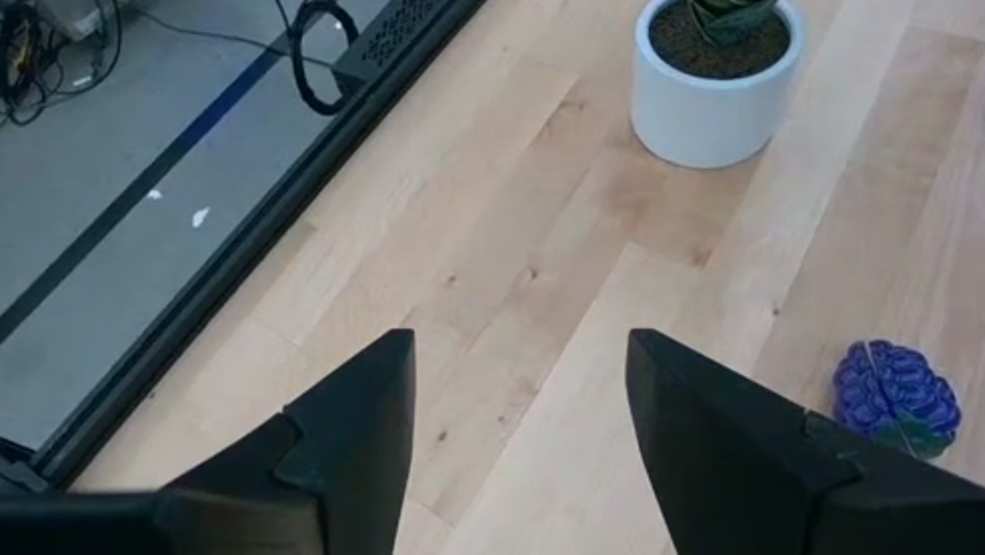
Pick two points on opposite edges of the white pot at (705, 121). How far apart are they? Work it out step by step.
Actual span ~ 8.7 cm
Edge pixels: (636, 72), (787, 91)
Span in the image = sqrt((787 - 636)**2 + (91 - 72)**2) = 152 px
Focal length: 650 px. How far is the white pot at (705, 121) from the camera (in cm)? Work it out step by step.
Distance = focal length * actual span / span in the image = 650 * 8.7 / 152 = 37.2 cm
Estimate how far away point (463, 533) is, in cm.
33.1
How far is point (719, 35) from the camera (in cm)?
36.6
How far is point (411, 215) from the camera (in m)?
0.44
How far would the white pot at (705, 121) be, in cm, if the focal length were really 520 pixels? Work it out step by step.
Distance = focal length * actual span / span in the image = 520 * 8.7 / 152 = 29.8 cm
